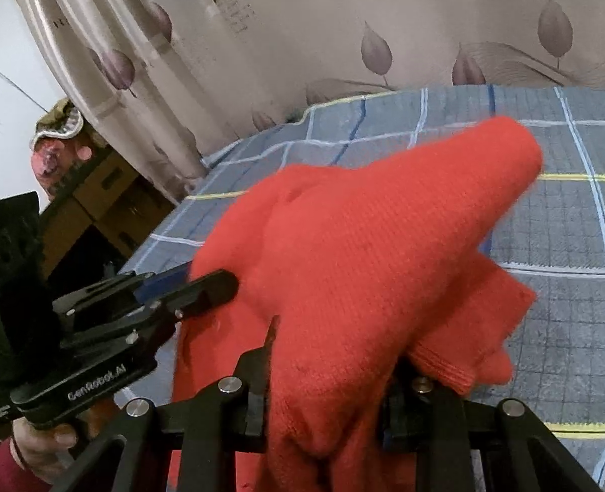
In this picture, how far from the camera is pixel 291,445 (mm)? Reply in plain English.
Along the camera's viewing axis, pixel 291,445 is 65 millimeters out.
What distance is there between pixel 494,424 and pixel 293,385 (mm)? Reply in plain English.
The 3D distance between pixel 494,424 and pixel 293,385 comes to 53 millimeters.
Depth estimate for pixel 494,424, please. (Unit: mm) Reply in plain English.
The distance between the lens and pixel 494,424 is 58 millimeters.
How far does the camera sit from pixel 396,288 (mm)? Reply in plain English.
In this image, the depth of pixel 396,288 is roughly 65 millimeters.
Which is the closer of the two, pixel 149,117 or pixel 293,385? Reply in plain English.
Of the two, pixel 149,117 and pixel 293,385, the one nearest the camera is pixel 293,385.
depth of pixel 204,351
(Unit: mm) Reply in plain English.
The distance from the camera to pixel 204,351 comes out to 164 millimeters.
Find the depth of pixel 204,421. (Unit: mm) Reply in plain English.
The camera is separated from pixel 204,421 by 63 millimeters.
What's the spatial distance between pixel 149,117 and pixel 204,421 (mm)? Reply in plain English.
A straight line from pixel 149,117 to pixel 204,421 would be 858 millimeters long.
